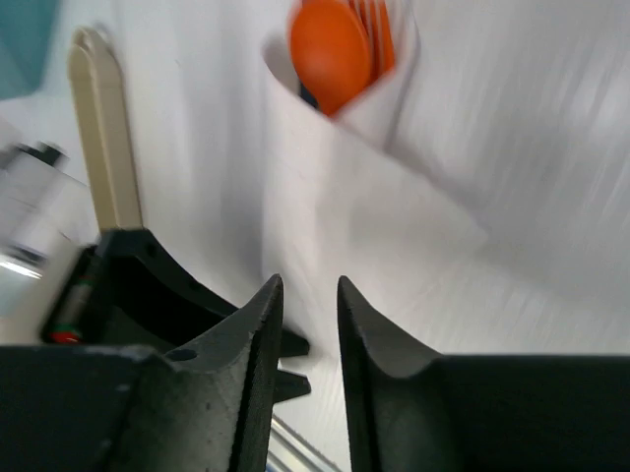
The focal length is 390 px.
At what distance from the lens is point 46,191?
0.429 feet

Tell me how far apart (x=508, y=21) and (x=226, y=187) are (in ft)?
0.585

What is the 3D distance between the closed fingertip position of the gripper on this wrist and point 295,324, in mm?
105

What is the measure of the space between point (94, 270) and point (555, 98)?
0.192 meters

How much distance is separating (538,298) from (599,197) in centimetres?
4.4

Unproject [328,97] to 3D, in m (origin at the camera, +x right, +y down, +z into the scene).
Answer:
(0.005, -0.060, 0.166)

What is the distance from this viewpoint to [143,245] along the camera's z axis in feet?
0.610

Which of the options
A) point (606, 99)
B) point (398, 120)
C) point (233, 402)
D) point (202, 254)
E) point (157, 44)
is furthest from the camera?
point (202, 254)

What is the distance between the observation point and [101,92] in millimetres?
285

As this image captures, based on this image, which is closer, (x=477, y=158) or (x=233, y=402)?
(x=233, y=402)

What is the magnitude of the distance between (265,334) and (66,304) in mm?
110

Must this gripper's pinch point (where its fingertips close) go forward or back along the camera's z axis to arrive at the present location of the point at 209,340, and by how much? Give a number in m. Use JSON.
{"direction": "back", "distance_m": 0.066}

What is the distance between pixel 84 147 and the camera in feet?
1.076

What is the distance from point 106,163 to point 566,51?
1.022ft

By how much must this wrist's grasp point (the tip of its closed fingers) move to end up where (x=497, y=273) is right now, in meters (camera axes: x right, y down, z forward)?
(0.076, -0.003, 0.006)

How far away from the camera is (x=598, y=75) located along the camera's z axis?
0.384 ft

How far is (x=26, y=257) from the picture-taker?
0.396 ft

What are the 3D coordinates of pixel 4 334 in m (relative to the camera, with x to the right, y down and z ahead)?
(-0.112, 0.036, 0.137)

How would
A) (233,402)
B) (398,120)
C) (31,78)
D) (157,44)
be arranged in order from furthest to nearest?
(31,78) > (157,44) > (398,120) > (233,402)

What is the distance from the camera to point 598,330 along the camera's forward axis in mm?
138

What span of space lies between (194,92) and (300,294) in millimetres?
144

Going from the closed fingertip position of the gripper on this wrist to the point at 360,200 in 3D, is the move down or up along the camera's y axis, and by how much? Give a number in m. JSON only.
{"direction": "up", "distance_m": 0.035}

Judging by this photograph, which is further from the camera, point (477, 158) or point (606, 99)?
point (477, 158)

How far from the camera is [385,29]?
0.482 ft

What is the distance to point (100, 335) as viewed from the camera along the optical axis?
15.6 centimetres

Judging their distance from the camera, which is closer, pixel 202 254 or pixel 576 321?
pixel 576 321

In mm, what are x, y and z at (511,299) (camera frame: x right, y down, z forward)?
(79, 26, 155)
